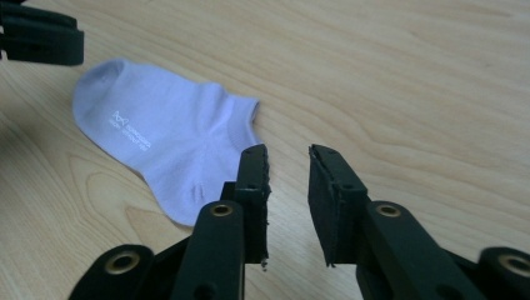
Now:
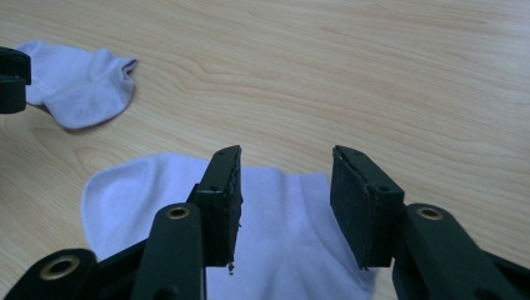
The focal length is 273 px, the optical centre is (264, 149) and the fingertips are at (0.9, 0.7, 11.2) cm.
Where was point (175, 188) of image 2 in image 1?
out of view
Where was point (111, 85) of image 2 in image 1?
[232, 147]
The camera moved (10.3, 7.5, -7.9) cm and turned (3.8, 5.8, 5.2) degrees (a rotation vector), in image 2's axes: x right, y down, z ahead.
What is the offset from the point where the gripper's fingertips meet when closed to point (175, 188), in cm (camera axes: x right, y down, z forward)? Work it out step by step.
In image 1: out of view, so can't triangulate
Depth by eye ≈ 18.1 cm
Right of the camera = (x − centre x) × depth / focal length = (175 − 264) × 18.1 / 273 = -5.9 cm
Down from the camera = (y − centre y) × depth / focal length = (188 − 149) × 18.1 / 273 = 2.6 cm
Offset = (right, down, depth) − fingertips = (-5.9, 2.6, 18.1) − (0.9, 0.7, 11.2) = (-6.8, 1.9, 6.9) cm
Between the fingers? no
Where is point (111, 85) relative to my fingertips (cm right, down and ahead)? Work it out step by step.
In image 1: (232, 147)
Lens distortion: small
With the camera's turn undone = (232, 147) rotated by (-3.8, -5.8, -5.2) degrees = (204, 169)
Shift in x = 204 − 111 = 93 px
Pixels from centre = 204 − 264 = -60 px
Depth = (focal length × move right − pixels from centre × move ahead) / shift = (273 × 10.3 − (-60) × (-7.9)) / 93 = (2811.9 − 474) / 93 = 2337.9 / 93 = 25.1 cm
Right of the camera = (x − centre x) × depth / focal length = (111 − 264) × 25.1 / 273 = -14.1 cm
Down from the camera = (y − centre y) × depth / focal length = (85 − 149) × 25.1 / 273 = -5.9 cm
Offset = (right, down, depth) − fingertips = (-14.1, -5.9, 25.1) − (0.9, 0.7, 11.2) = (-15.0, -6.6, 13.9) cm
Between the fingers? no
